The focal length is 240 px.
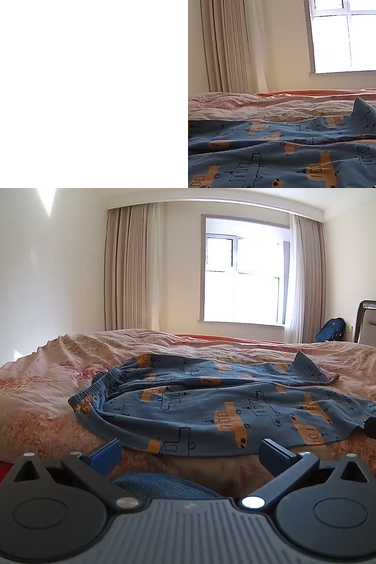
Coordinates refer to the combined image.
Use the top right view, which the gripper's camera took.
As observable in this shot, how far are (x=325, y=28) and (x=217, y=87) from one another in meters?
1.839

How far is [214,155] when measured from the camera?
390mm

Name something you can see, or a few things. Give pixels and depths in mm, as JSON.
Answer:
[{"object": "pants", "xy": [275, 168], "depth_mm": 353}]

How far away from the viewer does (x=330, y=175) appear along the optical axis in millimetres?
323

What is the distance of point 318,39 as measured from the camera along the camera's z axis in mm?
3389

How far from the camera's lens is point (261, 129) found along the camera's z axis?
22.07 inches

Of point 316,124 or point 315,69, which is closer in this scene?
point 316,124

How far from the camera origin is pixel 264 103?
92.3cm

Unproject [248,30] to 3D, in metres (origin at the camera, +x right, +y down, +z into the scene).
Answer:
(-0.423, -0.819, 2.973)

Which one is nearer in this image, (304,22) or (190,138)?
(190,138)

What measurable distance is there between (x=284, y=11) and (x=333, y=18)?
940 millimetres

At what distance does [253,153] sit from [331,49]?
3379 mm

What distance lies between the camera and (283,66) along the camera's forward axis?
310.8 cm

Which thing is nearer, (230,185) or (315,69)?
(230,185)

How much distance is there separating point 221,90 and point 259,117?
2.573m

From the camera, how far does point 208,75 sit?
10.373ft

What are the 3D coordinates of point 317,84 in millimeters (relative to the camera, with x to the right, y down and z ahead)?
(447, -118, 3050)

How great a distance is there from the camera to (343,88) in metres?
2.993
